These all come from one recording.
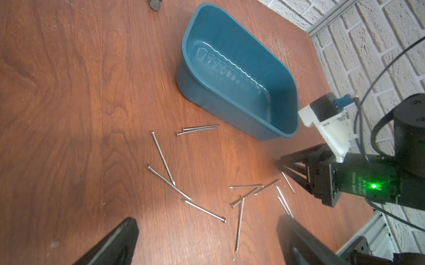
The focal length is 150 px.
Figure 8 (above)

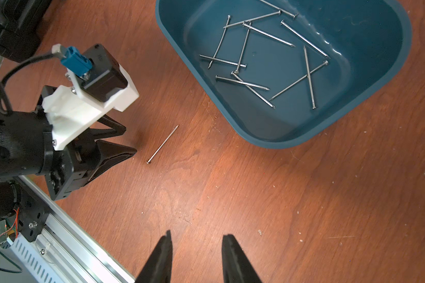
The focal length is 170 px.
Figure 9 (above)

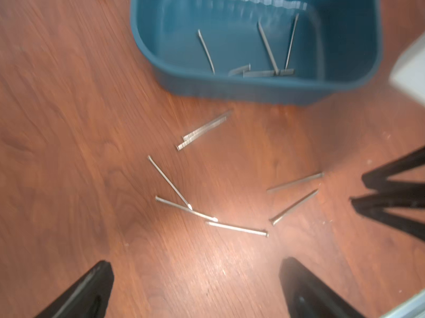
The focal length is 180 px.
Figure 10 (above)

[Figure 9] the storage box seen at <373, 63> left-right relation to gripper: right
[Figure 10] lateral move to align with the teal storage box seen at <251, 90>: right 5.5 centimetres
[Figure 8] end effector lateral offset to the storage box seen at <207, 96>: left 0.3 centimetres
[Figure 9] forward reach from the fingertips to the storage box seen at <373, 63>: 12.7 centimetres
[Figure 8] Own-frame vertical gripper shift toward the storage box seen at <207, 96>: up
